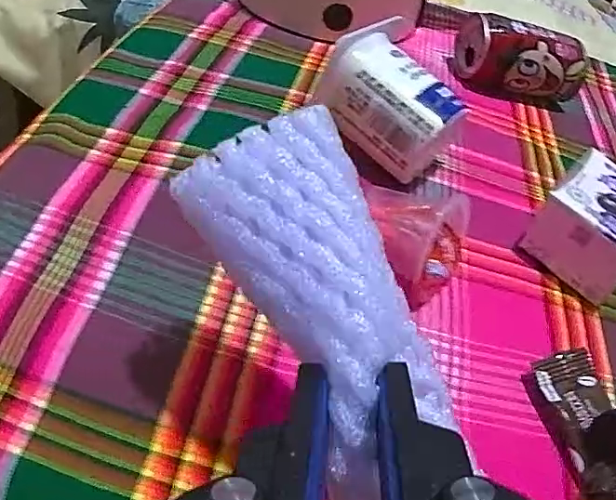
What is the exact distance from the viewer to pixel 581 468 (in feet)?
0.58

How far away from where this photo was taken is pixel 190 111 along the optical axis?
281mm

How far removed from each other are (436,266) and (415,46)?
237 millimetres

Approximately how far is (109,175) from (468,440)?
0.588ft

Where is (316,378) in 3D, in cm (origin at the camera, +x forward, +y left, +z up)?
(11.3, -0.2, -2.6)

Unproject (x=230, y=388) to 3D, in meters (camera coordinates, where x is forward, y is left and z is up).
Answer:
(0.181, 0.026, -0.045)

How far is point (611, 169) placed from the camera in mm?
265

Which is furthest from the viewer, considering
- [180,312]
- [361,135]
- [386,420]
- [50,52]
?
[50,52]

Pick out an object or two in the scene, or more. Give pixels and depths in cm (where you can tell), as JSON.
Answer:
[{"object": "sachet", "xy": [572, 390], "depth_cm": 19.5}, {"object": "plaid tablecloth", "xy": [4, 336], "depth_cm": 17.3}, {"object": "white foam fruit net", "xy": [296, 234]}]

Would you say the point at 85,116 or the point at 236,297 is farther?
the point at 85,116

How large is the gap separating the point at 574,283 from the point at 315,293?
0.569 ft

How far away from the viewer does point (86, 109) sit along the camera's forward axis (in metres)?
0.27

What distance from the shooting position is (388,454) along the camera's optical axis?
0.09m

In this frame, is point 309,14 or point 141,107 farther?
point 309,14

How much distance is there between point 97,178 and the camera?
23.2 cm

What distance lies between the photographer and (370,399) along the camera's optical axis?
0.12 meters

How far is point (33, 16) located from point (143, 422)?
1.792 feet

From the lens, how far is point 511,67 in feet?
1.13
